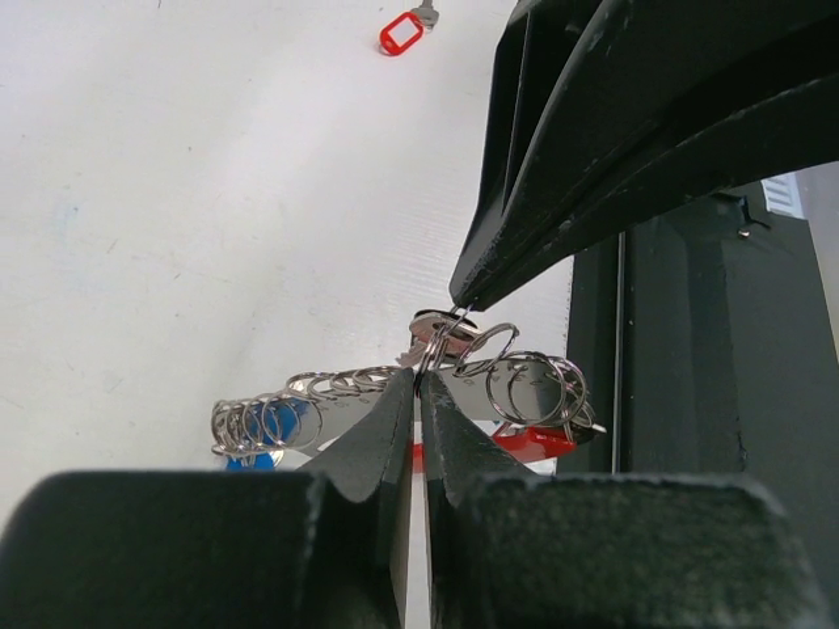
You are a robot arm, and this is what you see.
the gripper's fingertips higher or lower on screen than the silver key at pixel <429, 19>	Lower.
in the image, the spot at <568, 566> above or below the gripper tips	Below.
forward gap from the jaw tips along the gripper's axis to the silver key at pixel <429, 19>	384 mm.
